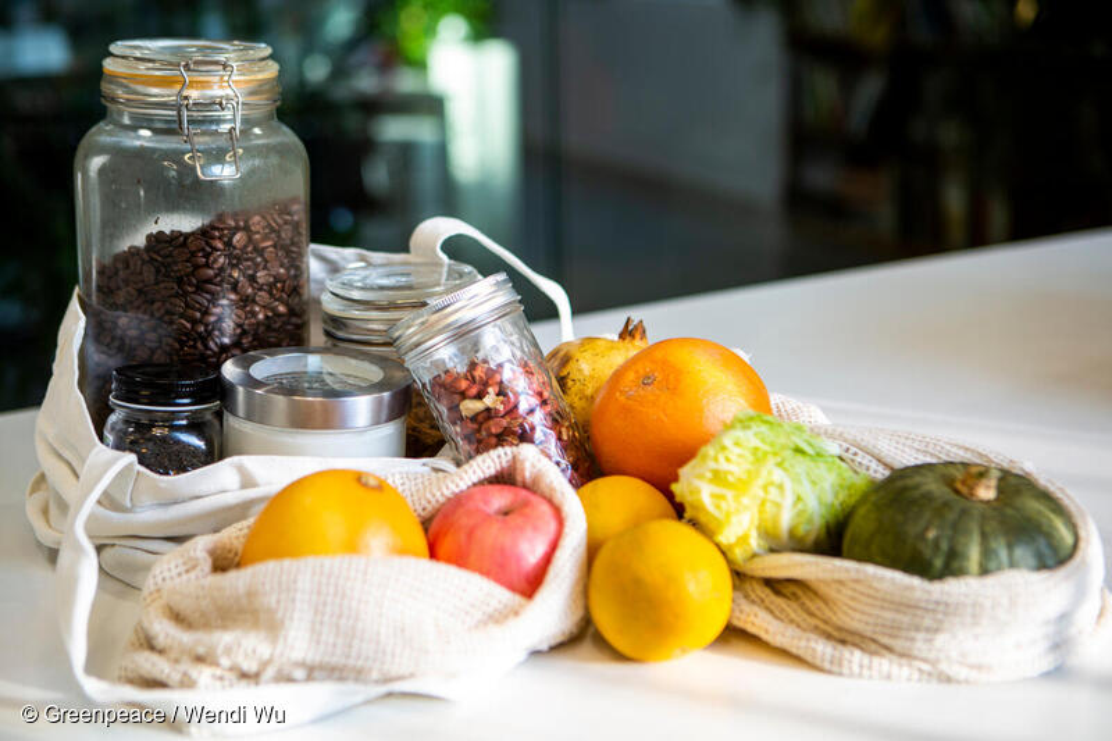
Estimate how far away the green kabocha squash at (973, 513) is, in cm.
62.4
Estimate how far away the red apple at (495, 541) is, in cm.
65.0
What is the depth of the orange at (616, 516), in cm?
69.8
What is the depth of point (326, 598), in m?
0.598
